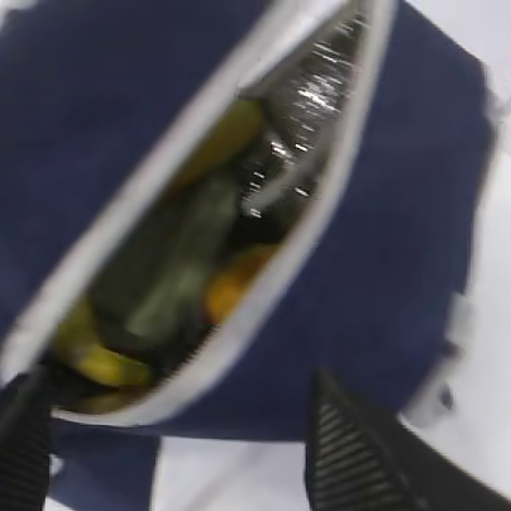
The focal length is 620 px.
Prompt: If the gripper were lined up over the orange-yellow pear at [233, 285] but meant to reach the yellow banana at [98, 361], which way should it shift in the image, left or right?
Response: left

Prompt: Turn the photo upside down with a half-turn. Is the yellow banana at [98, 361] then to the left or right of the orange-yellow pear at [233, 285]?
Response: right

